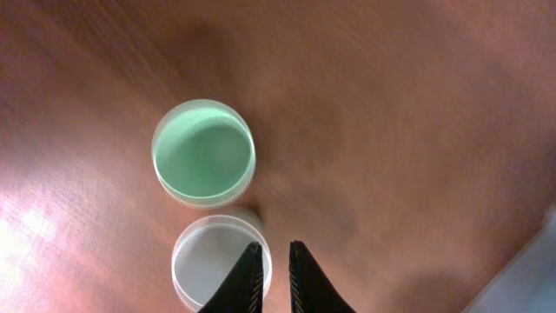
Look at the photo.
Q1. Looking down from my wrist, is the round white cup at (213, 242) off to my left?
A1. Yep

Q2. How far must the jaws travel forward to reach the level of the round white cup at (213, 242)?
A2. 10.3 centimeters.

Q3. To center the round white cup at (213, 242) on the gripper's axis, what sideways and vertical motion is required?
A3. 5.2 centimeters left, then 8.9 centimeters down.

